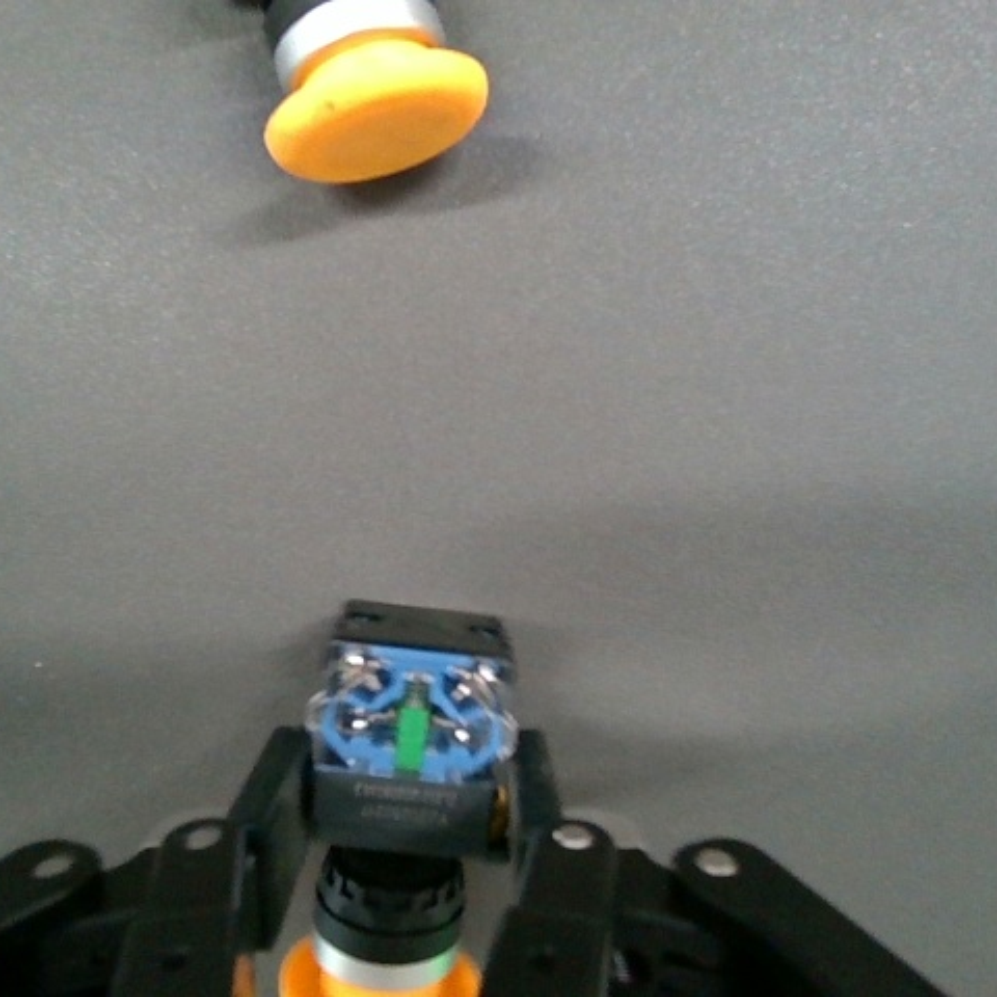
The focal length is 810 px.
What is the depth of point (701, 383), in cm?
16.2
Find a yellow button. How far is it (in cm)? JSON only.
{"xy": [385, 104], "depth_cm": 12.6}
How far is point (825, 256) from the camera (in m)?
0.159
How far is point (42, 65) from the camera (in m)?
0.151
